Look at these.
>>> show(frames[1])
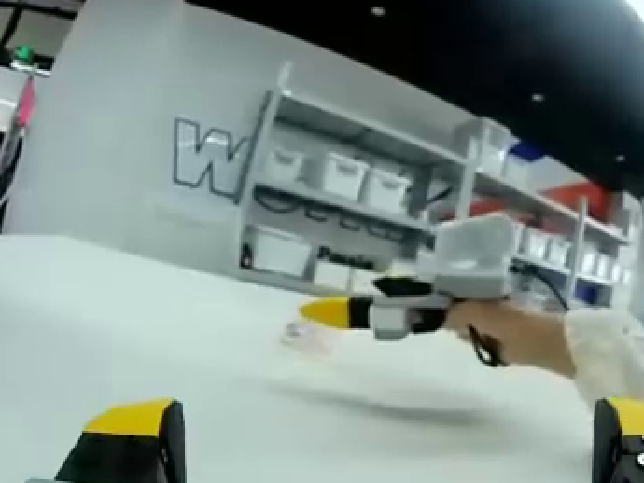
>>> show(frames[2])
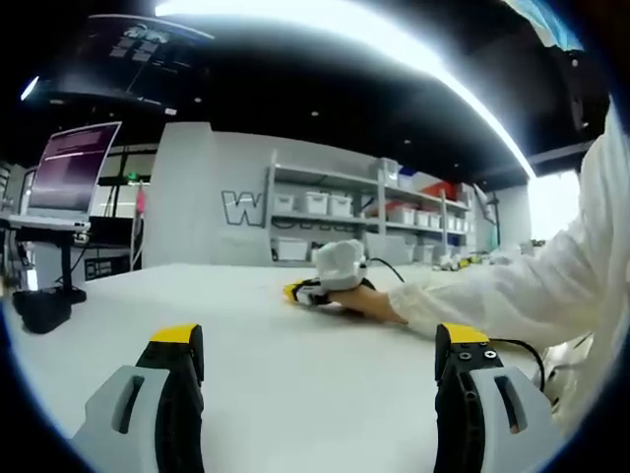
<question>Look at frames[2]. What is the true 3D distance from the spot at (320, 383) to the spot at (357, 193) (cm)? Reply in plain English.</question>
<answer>It comes to 272 cm.</answer>
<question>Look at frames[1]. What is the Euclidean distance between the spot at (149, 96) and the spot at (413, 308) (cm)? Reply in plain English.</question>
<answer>It comes to 296 cm.</answer>
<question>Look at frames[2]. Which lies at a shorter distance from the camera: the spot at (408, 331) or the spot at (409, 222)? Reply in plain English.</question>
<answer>Should be the spot at (408, 331).</answer>
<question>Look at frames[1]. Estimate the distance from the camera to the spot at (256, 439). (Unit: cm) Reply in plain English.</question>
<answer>Roughly 23 cm.</answer>
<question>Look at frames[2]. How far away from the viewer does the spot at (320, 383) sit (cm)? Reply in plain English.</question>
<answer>The spot at (320, 383) sits about 15 cm away.</answer>
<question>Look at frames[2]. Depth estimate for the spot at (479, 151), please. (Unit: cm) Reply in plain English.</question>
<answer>Maybe 268 cm.</answer>
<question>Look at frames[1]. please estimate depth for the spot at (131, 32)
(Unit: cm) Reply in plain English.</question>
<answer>The depth is 260 cm.</answer>
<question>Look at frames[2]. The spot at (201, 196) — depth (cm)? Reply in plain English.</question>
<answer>Roughly 234 cm from the viewpoint.</answer>
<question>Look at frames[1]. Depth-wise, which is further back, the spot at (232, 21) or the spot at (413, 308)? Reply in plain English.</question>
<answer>The spot at (232, 21) is deeper.</answer>
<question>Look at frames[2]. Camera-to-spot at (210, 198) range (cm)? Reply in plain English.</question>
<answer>Approximately 238 cm.</answer>
